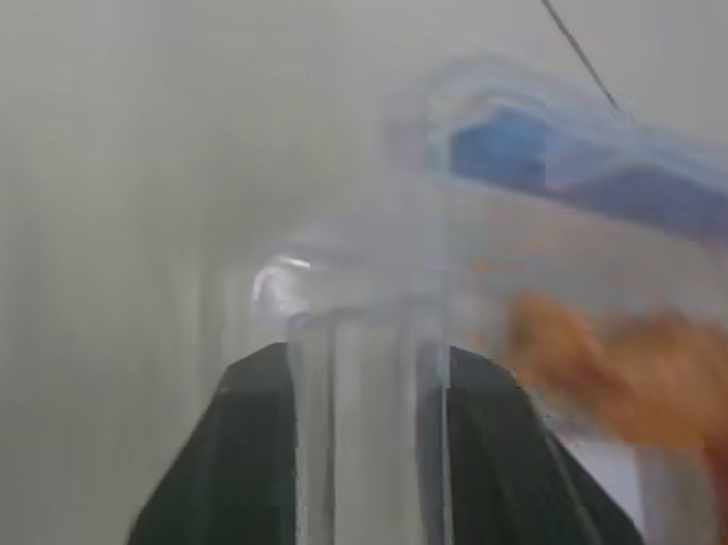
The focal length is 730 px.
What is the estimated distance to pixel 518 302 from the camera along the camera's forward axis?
158 millimetres

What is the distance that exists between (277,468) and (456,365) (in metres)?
0.026

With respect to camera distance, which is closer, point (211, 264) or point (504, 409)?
point (504, 409)

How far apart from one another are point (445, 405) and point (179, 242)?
0.213ft

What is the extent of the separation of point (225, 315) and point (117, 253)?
22 mm

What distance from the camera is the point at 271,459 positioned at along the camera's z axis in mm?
69

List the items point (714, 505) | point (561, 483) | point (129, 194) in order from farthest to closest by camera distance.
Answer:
1. point (714, 505)
2. point (129, 194)
3. point (561, 483)

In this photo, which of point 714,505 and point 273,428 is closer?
point 273,428

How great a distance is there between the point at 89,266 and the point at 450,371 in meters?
0.065

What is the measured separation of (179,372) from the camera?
0.120 meters

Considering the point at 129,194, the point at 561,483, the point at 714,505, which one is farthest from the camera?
the point at 714,505

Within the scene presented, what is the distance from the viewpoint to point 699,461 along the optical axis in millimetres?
179

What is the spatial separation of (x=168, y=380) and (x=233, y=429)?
5.0 cm

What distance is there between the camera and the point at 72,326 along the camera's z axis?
0.112 m

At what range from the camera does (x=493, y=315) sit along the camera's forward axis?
0.154 meters

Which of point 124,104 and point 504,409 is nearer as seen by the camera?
point 504,409

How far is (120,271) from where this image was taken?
11.9 centimetres

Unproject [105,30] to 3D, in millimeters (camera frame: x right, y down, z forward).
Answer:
(-46, -43, 128)

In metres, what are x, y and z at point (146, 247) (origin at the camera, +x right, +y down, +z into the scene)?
(-0.037, -0.004, 0.123)

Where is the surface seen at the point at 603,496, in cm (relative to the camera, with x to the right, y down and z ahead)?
(2.3, 2.1, 6.9)

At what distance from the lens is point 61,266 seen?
11.4cm

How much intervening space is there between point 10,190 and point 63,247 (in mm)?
12

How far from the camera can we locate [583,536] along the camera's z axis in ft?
0.210
